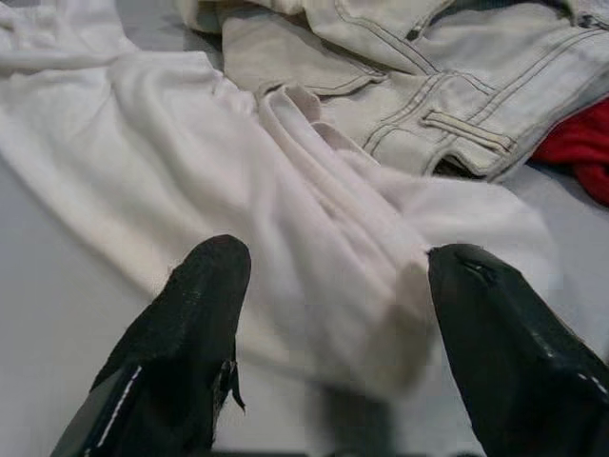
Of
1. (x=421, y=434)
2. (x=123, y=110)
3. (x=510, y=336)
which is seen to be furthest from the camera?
(x=123, y=110)

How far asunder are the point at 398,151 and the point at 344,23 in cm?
16.8

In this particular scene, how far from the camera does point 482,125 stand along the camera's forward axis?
0.222m

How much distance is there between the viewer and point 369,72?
279mm

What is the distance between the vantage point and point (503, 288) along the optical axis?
2.81 inches

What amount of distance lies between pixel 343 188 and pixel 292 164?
1.06 inches

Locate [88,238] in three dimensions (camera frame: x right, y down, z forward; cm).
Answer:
(-10.4, 0.4, 18.2)

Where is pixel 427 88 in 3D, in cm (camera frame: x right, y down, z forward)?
(7.6, -9.0, 24.8)

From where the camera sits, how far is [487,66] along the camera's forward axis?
256mm

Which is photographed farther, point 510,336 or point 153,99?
point 153,99

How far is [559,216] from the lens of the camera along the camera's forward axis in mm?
196

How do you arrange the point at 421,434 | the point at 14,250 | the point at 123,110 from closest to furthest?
the point at 421,434, the point at 14,250, the point at 123,110

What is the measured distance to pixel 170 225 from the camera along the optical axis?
0.550ft

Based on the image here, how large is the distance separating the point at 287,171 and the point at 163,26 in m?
0.359

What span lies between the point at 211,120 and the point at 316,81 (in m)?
0.097

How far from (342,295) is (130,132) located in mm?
174

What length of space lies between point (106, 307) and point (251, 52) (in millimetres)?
235

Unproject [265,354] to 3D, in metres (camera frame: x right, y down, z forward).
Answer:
(-0.014, 0.041, 0.128)

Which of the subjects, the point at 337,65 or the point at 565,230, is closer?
the point at 565,230

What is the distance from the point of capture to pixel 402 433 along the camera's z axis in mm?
116

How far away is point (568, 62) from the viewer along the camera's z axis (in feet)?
0.792

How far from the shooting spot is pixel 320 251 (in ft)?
0.384

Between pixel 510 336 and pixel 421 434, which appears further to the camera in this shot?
pixel 421 434
